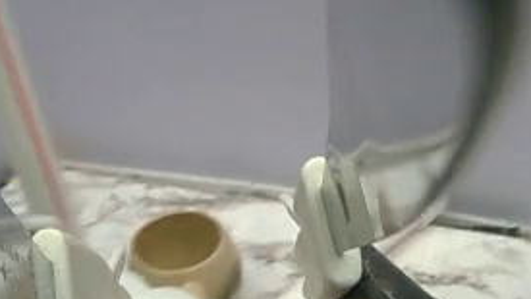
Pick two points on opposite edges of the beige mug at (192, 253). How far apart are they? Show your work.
Actual size ≈ 10.1 cm
Edge pixels: (133, 234), (239, 269)
Apparent size = √((239 − 133)² + (269 − 234)²) = 112 px
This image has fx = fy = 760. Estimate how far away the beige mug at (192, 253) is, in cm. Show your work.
Distance from the camera = focal length × actual size ÷ apparent size = 760 × 10.1 ÷ 112 = 68.5 cm
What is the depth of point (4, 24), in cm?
38.1
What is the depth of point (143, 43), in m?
0.83
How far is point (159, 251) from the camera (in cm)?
69.0
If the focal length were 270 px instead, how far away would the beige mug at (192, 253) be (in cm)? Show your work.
Distance from the camera = focal length × actual size ÷ apparent size = 270 × 10.1 ÷ 112 = 24.3 cm
